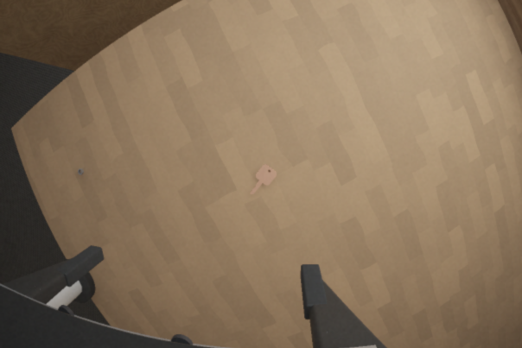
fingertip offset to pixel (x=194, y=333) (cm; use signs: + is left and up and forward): [12.0, -31.7, 28.5]
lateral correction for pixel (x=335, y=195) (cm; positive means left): -11.7
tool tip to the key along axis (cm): 29.4
